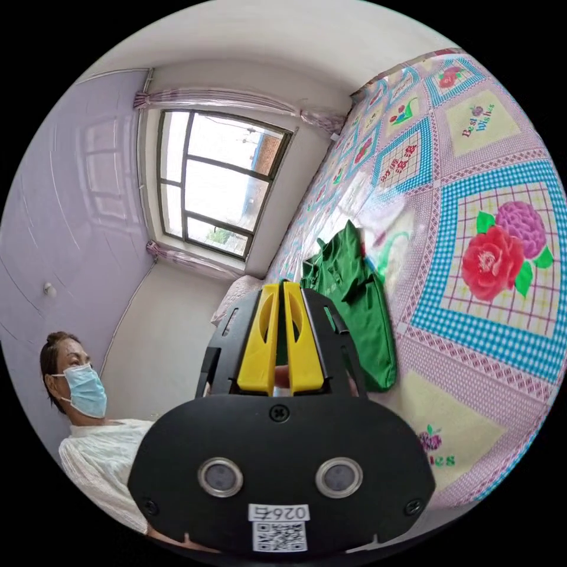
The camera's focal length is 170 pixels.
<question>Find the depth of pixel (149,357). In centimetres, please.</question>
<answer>211.5 centimetres</answer>
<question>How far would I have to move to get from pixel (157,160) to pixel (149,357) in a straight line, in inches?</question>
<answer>124.8 inches</answer>
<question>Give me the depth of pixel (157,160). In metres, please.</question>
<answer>1.633 metres</answer>
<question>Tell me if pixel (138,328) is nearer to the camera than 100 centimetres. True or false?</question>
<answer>False</answer>
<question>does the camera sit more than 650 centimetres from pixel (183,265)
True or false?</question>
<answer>False</answer>
